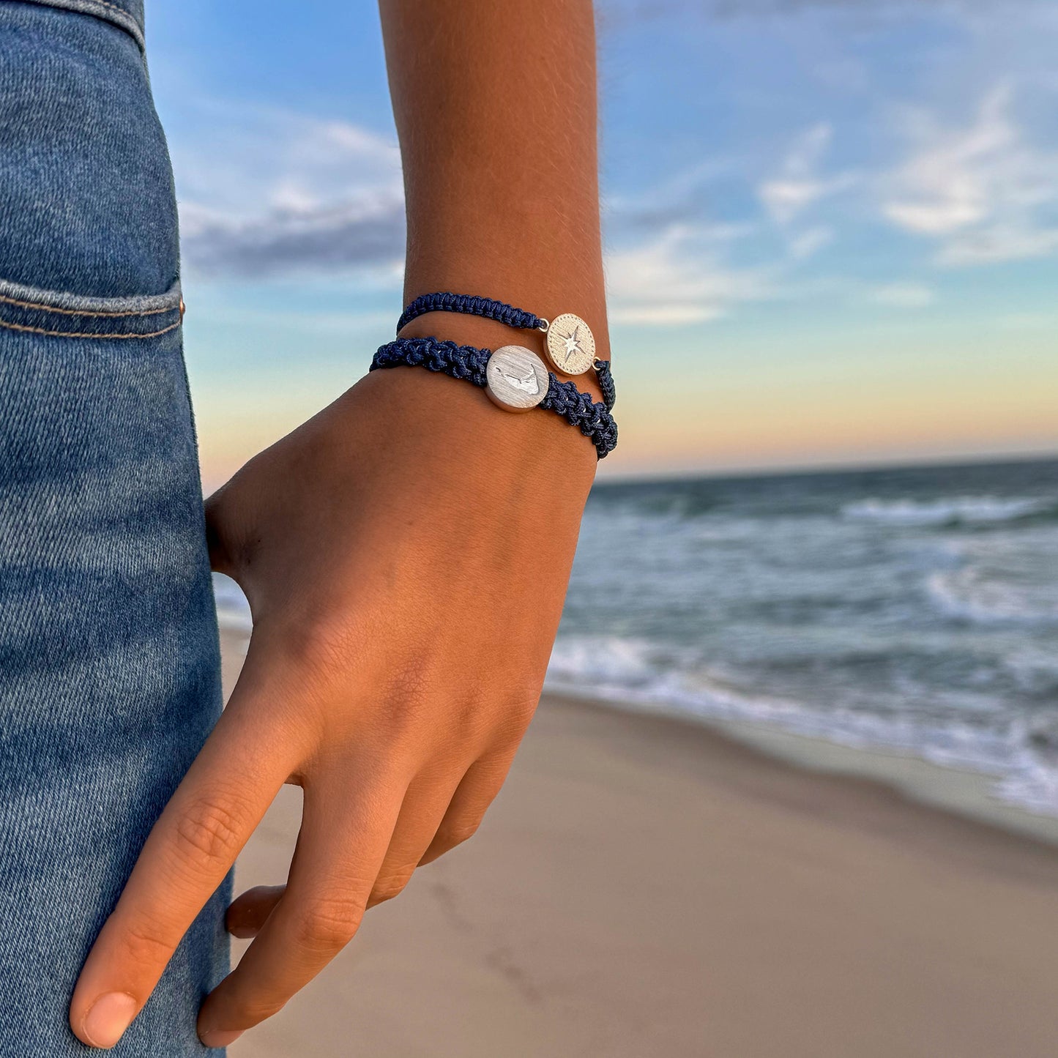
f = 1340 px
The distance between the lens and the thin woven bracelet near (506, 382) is 33.1 cm.
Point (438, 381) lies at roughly 32.9 cm from the camera.
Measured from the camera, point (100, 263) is 27.0 cm away.
